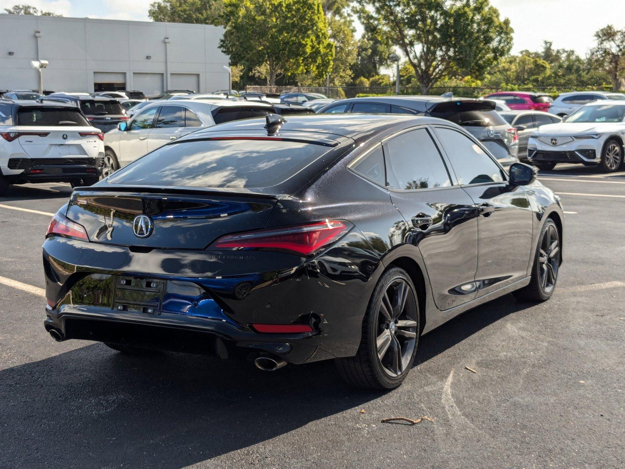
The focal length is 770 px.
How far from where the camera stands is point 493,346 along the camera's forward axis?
5.17 metres

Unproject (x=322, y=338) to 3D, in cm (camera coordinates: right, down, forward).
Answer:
(5, 51, 379)

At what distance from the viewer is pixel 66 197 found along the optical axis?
13555 mm

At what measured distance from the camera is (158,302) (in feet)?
12.3

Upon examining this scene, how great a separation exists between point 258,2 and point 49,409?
182 feet

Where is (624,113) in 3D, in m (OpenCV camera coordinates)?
(7.68, -2.97, 18.89)

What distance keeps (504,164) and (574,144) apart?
612 cm

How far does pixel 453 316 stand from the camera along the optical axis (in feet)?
16.4

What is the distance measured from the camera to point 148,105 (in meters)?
14.0

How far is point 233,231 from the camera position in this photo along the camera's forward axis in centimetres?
368

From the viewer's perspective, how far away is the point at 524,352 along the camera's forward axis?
502 centimetres

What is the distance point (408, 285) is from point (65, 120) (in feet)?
35.2

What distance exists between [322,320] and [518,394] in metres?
1.29

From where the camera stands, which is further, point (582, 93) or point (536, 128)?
point (582, 93)

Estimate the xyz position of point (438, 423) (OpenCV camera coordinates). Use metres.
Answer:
(0.64, 0.95, 3.87)

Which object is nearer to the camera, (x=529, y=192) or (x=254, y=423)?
(x=254, y=423)

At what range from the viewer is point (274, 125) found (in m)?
4.78

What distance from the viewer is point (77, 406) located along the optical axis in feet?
13.4

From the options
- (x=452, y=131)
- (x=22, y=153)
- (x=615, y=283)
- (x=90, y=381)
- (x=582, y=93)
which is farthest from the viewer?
(x=582, y=93)

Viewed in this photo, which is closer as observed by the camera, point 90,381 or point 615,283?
point 90,381

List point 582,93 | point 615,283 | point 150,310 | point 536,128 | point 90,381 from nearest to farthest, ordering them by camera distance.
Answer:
point 150,310 → point 90,381 → point 615,283 → point 536,128 → point 582,93

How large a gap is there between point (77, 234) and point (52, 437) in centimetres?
106

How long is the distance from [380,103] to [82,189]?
28.3 ft
